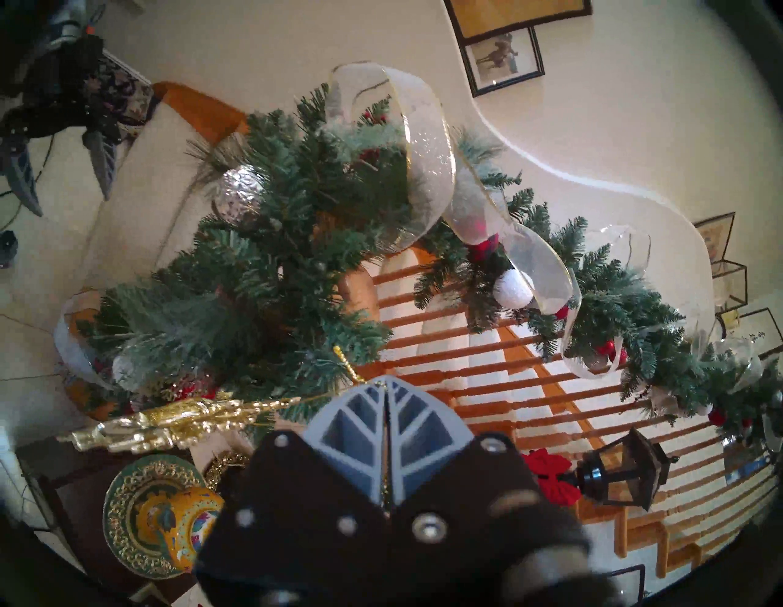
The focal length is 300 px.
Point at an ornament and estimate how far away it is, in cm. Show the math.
Location: (512, 292)
Edge pixels: (500, 276), (527, 304)
Span in the image = sqrt((527 - 500)^2 + (304 - 276)^2) = 39 px
Real span ≈ 6.6 cm
Distance = focal length * real span / span in the image = 300 * 6.6 / 39 = 50.8 cm
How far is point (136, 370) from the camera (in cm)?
26.7
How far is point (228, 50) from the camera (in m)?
1.106
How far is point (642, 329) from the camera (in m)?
0.613
